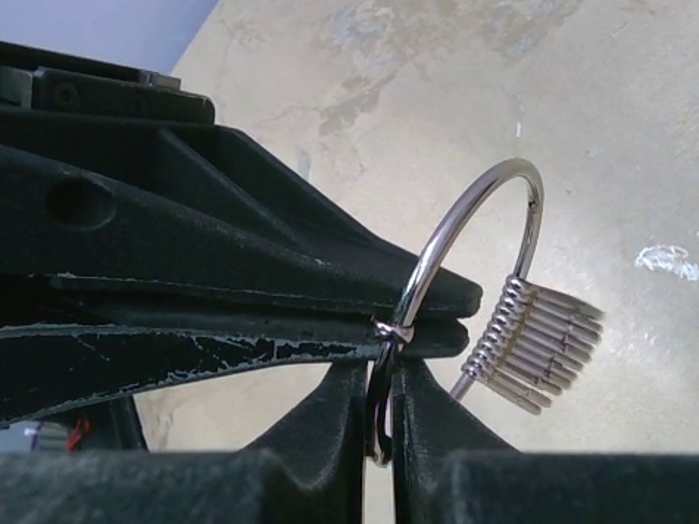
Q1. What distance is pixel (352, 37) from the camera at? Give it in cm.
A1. ~46.0cm

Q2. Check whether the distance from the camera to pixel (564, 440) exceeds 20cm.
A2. yes

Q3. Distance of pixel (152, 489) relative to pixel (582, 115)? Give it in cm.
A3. ~32.1cm

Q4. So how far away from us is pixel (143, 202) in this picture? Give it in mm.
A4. ~97mm

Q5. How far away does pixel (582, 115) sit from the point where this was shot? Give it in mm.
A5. ~308mm

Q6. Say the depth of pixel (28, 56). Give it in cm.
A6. ~12.1cm

